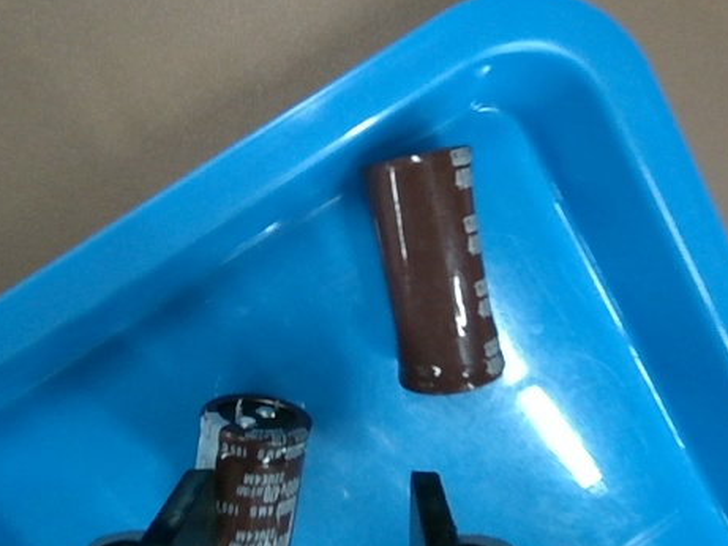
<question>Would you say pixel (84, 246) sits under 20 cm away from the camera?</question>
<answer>yes</answer>
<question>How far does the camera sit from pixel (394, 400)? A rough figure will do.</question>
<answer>18 cm</answer>
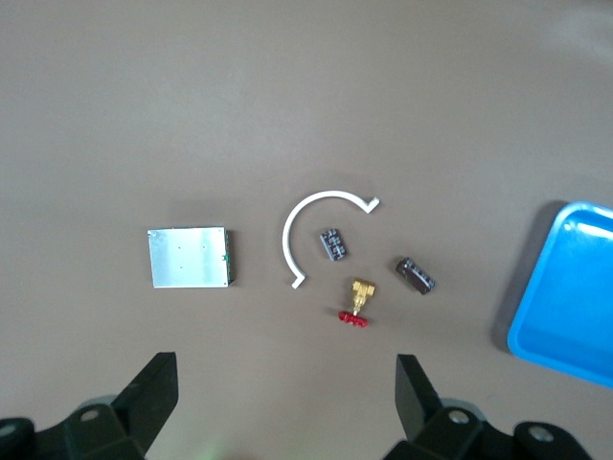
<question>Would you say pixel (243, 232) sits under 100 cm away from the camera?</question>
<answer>yes</answer>
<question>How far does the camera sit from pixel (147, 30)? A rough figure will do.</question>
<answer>61 cm</answer>
